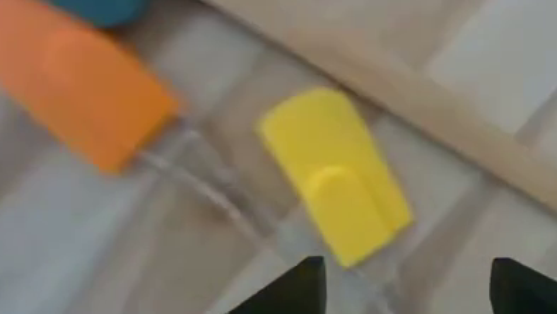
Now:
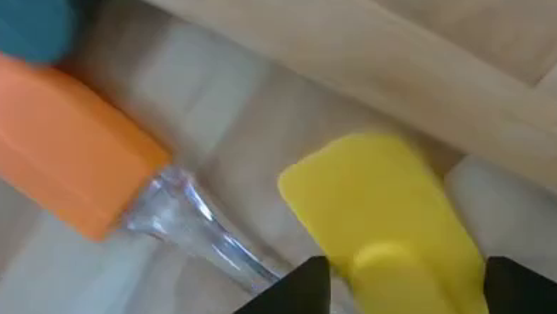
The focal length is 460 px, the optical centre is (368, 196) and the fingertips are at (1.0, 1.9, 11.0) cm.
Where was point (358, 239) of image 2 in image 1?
[317, 163]
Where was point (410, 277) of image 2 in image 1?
[353, 190]
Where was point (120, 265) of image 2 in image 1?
[116, 201]
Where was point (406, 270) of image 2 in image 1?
[350, 185]
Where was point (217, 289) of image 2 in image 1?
[197, 220]
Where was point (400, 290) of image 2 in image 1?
[346, 200]
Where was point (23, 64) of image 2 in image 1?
[88, 25]
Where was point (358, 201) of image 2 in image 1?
[317, 138]
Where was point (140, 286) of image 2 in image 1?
[128, 224]
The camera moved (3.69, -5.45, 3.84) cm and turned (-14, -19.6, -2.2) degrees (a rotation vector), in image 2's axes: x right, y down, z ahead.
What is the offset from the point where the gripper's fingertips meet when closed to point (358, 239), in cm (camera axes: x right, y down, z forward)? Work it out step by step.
Match in image 1: (317, 163)
Lens distortion: small
Without the rotation = (317, 163) rotated by (14, 19.6, 2.2) degrees = (483, 43)
Disparity in y = 43 − 239 = -196 px
Pixels from centre = 43 − 196 = -153 px
Depth = (focal length × move down − pixels from centre × move ahead) ÷ disparity = (460 × (-5.45) − (-153) × 3.84) ÷ (-196) = (-2507 − (-587.52)) ÷ (-196) = -1919.48 ÷ (-196) = 9.8 cm
Right of the camera = (x − centre x) × depth ÷ focal length = (358 − 368) × 9.8 ÷ 460 = -0.2 cm
Down from the camera = (y − centre y) × depth ÷ focal length = (239 − 196) × 9.8 ÷ 460 = 0.9 cm
Offset = (right, down, depth) − fingertips = (-0.2, 0.9, 9.8) − (1.0, 1.9, 11.0) = (-1.2, -1.0, -1.2) cm
Would closing now pinch that exact spot? maybe
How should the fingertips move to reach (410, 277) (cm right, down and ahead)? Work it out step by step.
Match in image 1: (353, 190)
Lens distortion: small
Without the rotation = (353, 190) rotated by (14, 19.6, 2.2) degrees = (521, 73)
Disparity in y = 73 − 277 = -204 px
Pixels from centre = 73 − 196 = -123 px
Depth = (focal length × move down − pixels from centre × move ahead) ÷ disparity = (460 × (-5.45) − (-123) × 3.84) ÷ (-204) = (-2507 − (-472.32)) ÷ (-204) = -2034.68 ÷ (-204) = 10.0 cm
Right of the camera = (x − centre x) × depth ÷ focal length = (410 − 368) × 10.0 ÷ 460 = 0.9 cm
Down from the camera = (y − centre y) × depth ÷ focal length = (277 − 196) × 10.0 ÷ 460 = 1.8 cm
Offset = (right, down, depth) − fingertips = (0.9, 1.8, 10.0) − (1.0, 1.9, 11.0) = (-0.1, -0.1, -1.0) cm
Would closing now pinch that exact spot? yes
